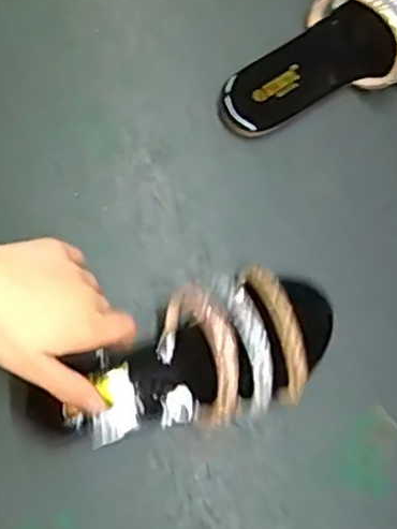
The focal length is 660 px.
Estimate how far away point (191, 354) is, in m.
0.46
